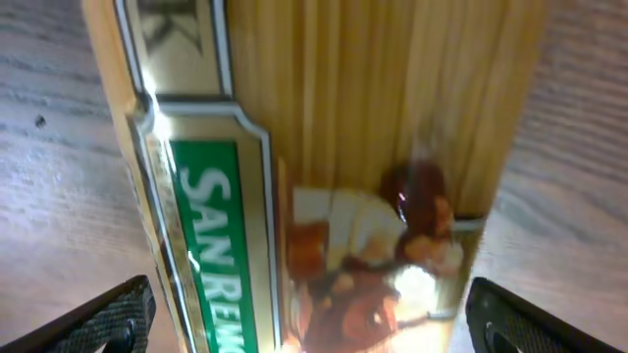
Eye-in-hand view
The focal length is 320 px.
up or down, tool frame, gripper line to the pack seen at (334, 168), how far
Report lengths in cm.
up by 4.8
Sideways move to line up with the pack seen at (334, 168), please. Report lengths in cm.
right by 0.5
